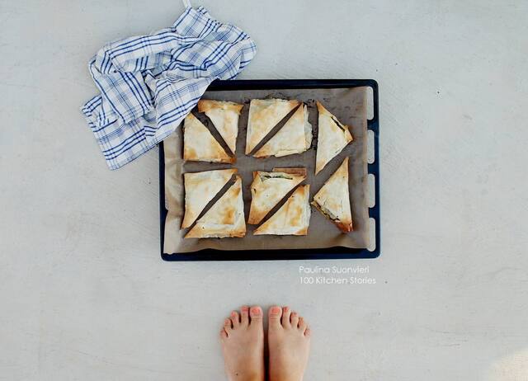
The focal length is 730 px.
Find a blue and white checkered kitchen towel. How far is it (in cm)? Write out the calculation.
Position in the image: (160, 81)
Endpoints: (94, 134), (231, 25)
Size in the image = sqrt((231 - 94)**2 + (134 - 25)**2) = 175 px
Real size ~ 37.2 cm
Distance from the camera = focal length * real size / size in the image = 730 * 37.2 / 175 = 155.2 cm
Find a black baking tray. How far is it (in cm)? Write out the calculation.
Position in the image: (287, 252)
Endpoints: (223, 259), (370, 79)
Size in the image = sqrt((370 - 223)**2 + (259 - 79)**2) = 232 px
Real size ~ 49.0 cm
Distance from the camera = focal length * real size / size in the image = 730 * 49.0 / 232 = 154.2 cm
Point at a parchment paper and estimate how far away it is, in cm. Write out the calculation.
Position in the image: (246, 165)
Endpoints: (167, 208), (366, 147)
Size in the image = sqrt((366 - 167)**2 + (208 - 147)**2) = 208 px
Real size ~ 43.8 cm
Distance from the camera = focal length * real size / size in the image = 730 * 43.8 / 208 = 153.7 cm
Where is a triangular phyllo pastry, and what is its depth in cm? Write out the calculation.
Position in the image: (336, 199)
Endpoints: (341, 231), (343, 160)
Size in the image = sqrt((343 - 341)**2 + (231 - 160)**2) = 71 px
Real size ~ 14.7 cm
Distance from the camera = focal length * real size / size in the image = 730 * 14.7 / 71 = 151.1 cm
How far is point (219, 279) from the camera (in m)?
1.60
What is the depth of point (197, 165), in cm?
153.8
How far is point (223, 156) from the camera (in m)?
1.53
